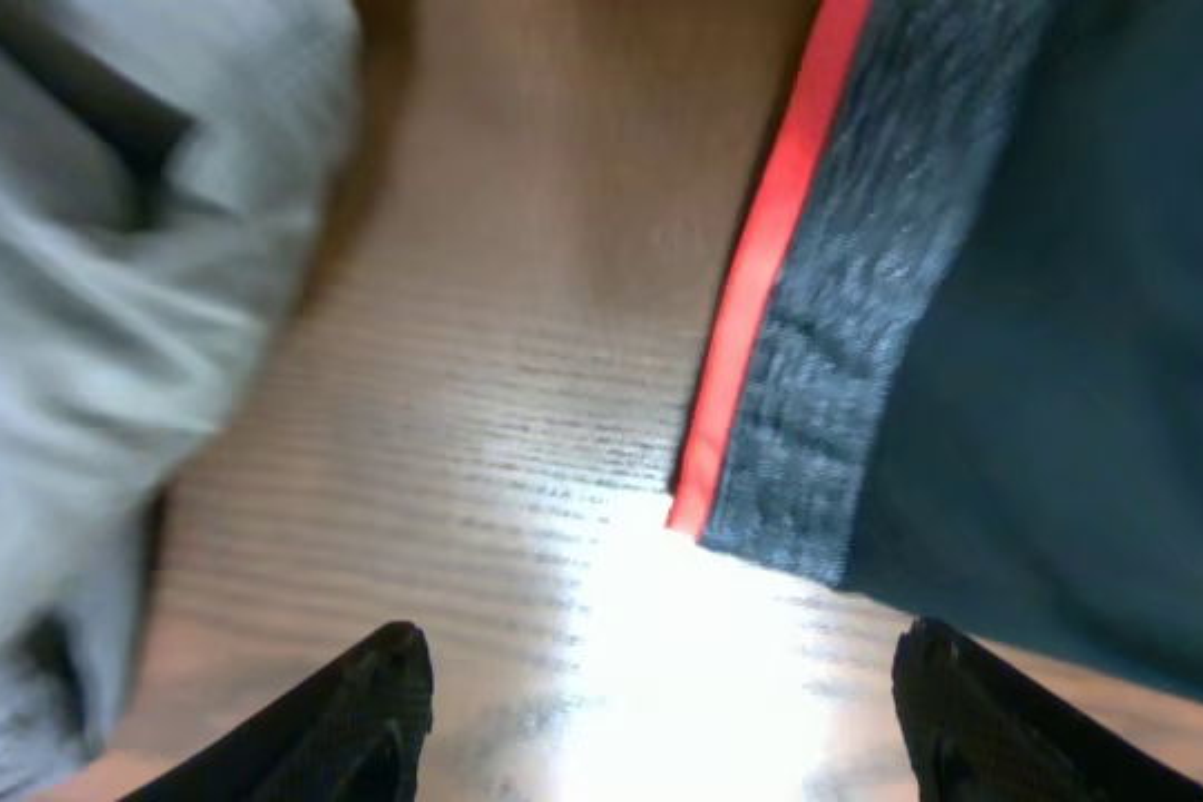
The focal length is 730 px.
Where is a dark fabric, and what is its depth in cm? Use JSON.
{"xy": [943, 52], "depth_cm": 15.8}
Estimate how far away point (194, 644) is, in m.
0.208
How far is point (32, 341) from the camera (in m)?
0.118
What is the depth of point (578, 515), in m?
0.194
